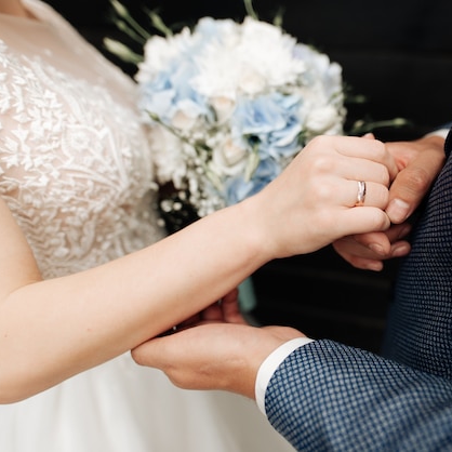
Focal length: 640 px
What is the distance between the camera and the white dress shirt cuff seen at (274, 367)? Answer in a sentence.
The image puts the white dress shirt cuff seen at (274, 367) at a depth of 24.7 inches.
